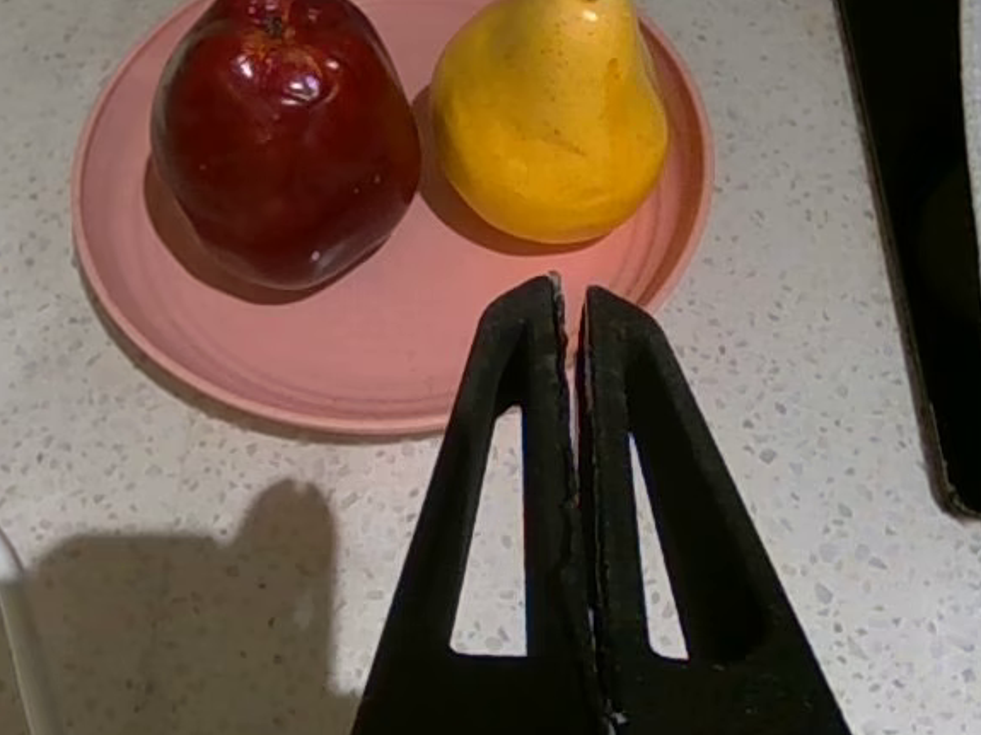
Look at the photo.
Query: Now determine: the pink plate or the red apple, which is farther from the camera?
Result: the pink plate
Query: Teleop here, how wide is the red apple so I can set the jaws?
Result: 2.7 inches
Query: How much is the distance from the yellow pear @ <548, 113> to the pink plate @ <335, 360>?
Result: 3.7 inches
